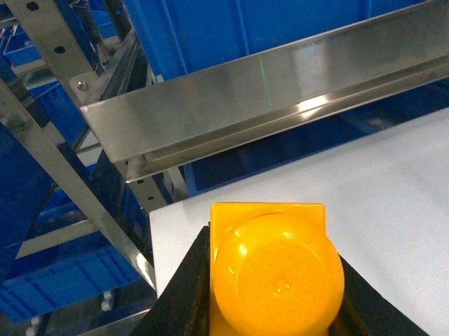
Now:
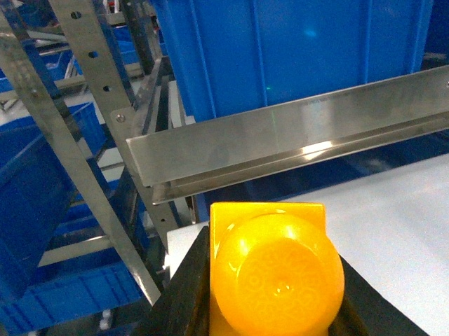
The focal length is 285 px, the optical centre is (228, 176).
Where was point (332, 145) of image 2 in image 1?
[330, 99]
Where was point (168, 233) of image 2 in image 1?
[151, 213]
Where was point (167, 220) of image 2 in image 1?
[155, 198]
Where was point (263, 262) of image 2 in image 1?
moved
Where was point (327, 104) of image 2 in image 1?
[322, 48]
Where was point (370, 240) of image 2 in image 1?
[377, 205]
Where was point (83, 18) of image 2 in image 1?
out of view
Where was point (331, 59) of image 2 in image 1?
out of view
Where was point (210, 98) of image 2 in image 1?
[178, 48]
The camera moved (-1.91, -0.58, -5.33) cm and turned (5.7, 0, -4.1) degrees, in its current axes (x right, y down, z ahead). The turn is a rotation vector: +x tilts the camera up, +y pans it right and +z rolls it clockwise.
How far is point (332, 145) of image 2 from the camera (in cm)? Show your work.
In image 1: (330, 99)
Lens distortion: small
With the camera's turn undone = (330, 99) rotated by (-5.7, 0, 4.1) degrees = (332, 136)
Disparity in y = 136 - 145 = -9 px, too small to triangulate
Depth by eye ≈ 41.5 cm
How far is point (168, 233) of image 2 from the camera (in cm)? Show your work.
In image 1: (151, 213)
Lens distortion: small
With the camera's turn undone = (151, 213) rotated by (-5.7, 0, 4.1) degrees = (146, 237)
Disparity in x = 146 - 168 = -22 px
Pixels from centre = 146 - 228 = -82 px
Depth = (focal length * move right - pixels from centre * move ahead) / disparity = (285 * (-1.91) - (-82) * (-5.33)) / (-22) = (-544.35 - 437.06) / (-22) = -981.41 / (-22) = 44.6 cm
